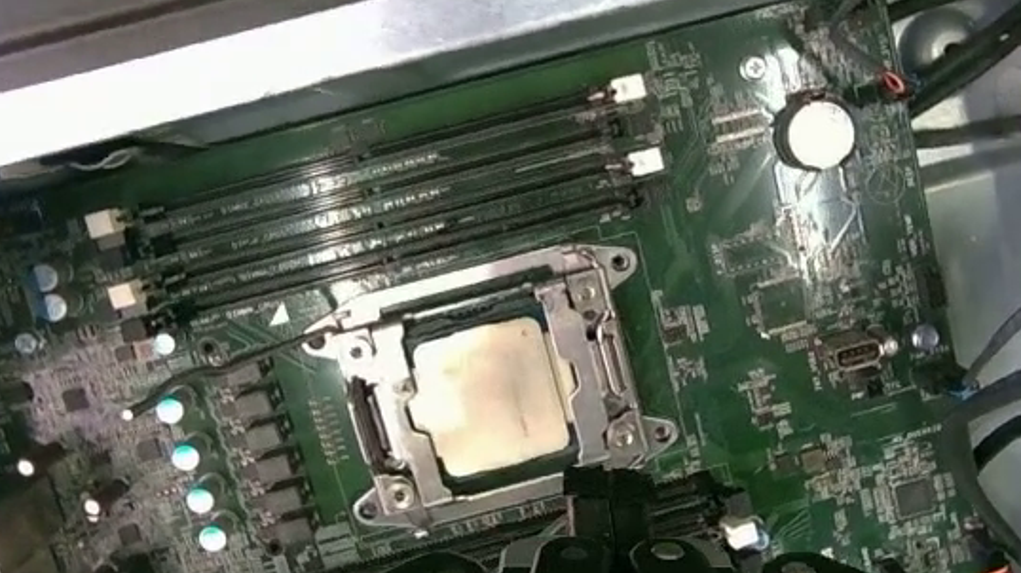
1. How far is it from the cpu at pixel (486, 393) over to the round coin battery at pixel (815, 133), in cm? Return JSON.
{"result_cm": 12.5}
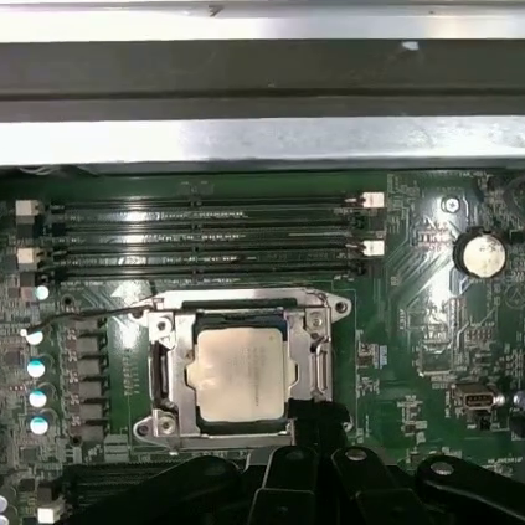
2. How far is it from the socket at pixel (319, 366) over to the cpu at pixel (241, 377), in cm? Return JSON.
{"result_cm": 3.7}
